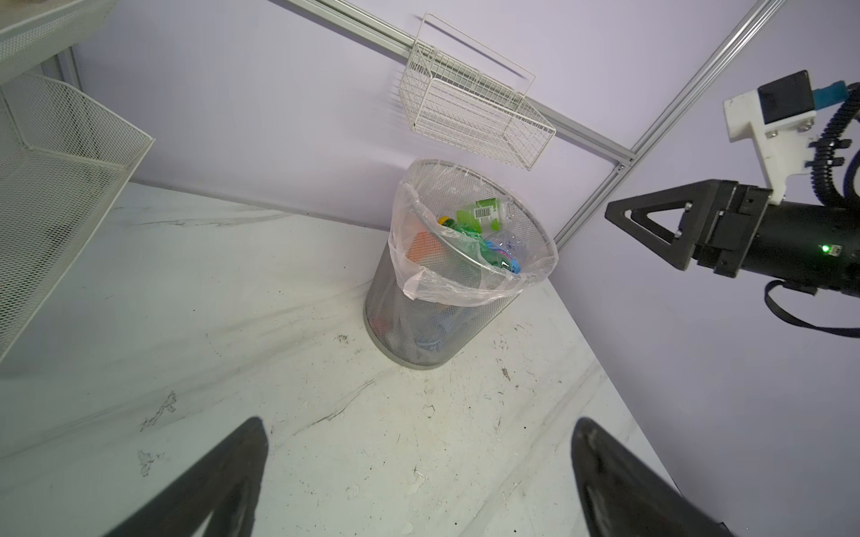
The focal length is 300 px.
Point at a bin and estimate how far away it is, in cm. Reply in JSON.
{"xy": [437, 295], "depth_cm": 39.6}
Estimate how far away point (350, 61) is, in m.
0.56
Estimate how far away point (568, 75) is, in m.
0.66
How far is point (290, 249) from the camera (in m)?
0.63
